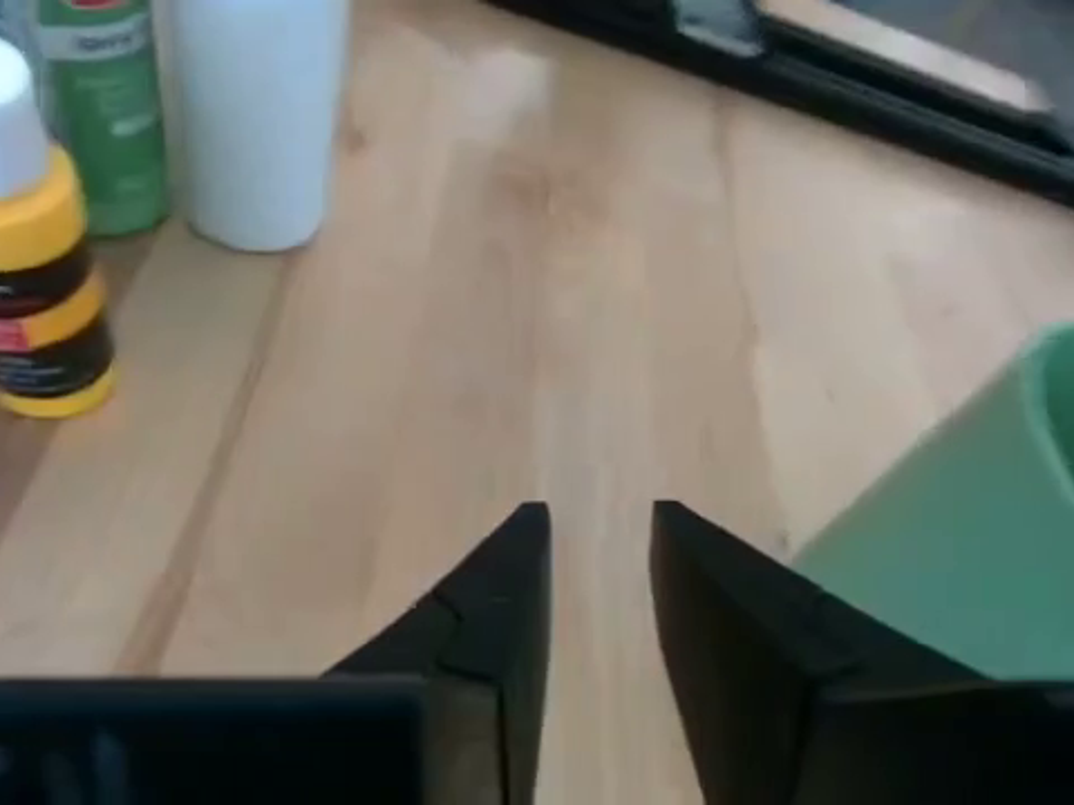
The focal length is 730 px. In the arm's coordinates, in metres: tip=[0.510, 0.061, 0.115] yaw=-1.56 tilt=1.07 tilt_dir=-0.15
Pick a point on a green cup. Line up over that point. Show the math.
Green cup: pixel (1019, 515)
Spot straight below the gripper: (448, 735)
Gap right in the image ≈ 0.086 m
Gap up in the image ≈ 0.017 m
Image right, in the arm's axes = (cos(yaw), sin(yaw)) = (cos(-1.56), sin(-1.56)) = (0.011, -1.000)
Image up, in the arm's axes = (-sin(yaw), cos(yaw)) = (1.000, 0.011)
Move = gap right × image right + gap up × image up = 0.086 × (0.011, -1.000) + 0.017 × (1.000, 0.011) = (0.018, -0.086) m
New position = tip + move = (0.510, 0.061) + (0.018, -0.086) = (0.528, -0.025) m
Distance to move = √(0.018² + (-0.086)²) = 0.088 m
Lined up already (within 0.02 m)? 0.088 ≥ 0.02, so no
